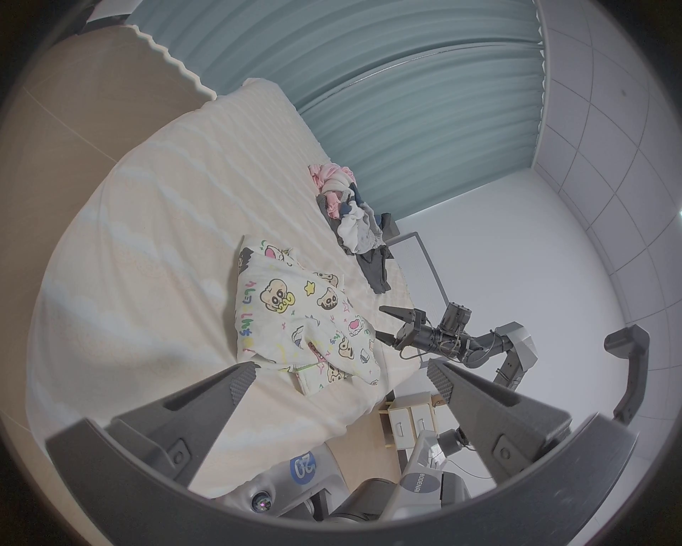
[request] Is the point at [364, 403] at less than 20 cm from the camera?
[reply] No.
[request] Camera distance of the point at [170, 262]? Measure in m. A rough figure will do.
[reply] 0.14 m.
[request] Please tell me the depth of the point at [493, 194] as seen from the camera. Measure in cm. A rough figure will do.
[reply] 182 cm.
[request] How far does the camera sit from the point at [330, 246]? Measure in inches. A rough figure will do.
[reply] 21 in.
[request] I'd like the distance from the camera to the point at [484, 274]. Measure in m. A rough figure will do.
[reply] 1.62 m.
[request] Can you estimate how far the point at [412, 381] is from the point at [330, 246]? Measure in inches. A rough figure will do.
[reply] 68 in.
